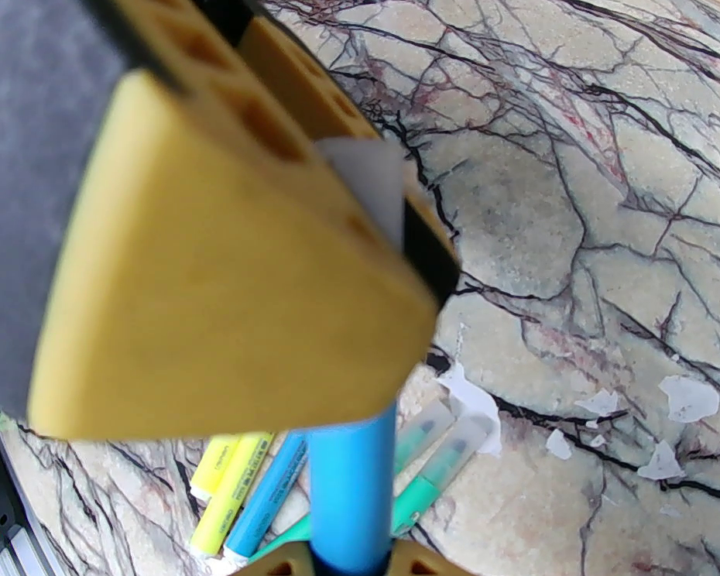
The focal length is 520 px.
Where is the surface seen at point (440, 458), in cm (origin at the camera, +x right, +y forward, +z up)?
(3.8, 23.2, -8.0)

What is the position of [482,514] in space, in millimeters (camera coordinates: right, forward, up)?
(58, 224, -107)

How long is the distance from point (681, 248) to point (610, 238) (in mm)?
46

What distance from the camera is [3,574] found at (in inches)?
10.46

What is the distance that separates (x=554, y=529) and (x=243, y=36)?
0.232 m

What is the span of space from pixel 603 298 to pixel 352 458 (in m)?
0.223

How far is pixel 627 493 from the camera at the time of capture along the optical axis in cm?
20.8

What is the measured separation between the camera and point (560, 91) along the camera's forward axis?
333 millimetres

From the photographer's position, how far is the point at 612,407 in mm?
230

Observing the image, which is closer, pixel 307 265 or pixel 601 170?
pixel 307 265

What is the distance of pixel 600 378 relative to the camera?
0.783ft

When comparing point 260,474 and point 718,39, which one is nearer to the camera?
point 260,474

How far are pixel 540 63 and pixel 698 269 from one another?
0.198 meters

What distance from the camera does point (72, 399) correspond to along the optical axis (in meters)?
0.039

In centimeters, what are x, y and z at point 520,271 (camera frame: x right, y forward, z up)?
(8.8, 27.9, 0.9)

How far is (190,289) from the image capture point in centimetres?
3.9

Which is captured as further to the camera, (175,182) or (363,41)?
(363,41)

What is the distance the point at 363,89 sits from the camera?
1.260ft

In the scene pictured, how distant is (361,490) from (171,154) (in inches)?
2.50

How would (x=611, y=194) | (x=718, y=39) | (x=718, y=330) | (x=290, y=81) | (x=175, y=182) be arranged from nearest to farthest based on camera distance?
(x=175, y=182) < (x=290, y=81) < (x=718, y=330) < (x=611, y=194) < (x=718, y=39)

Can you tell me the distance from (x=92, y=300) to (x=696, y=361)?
27.5 cm

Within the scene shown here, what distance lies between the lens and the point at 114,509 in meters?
0.273

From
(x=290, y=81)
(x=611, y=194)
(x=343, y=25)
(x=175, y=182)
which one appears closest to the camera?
(x=175, y=182)
